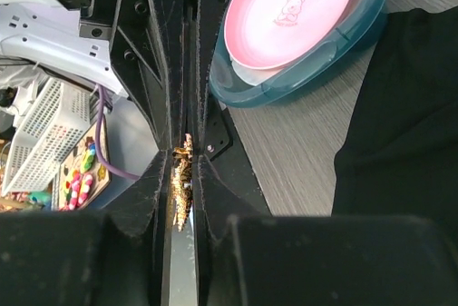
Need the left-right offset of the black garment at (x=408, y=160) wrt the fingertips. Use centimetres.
right by 20.5 cm
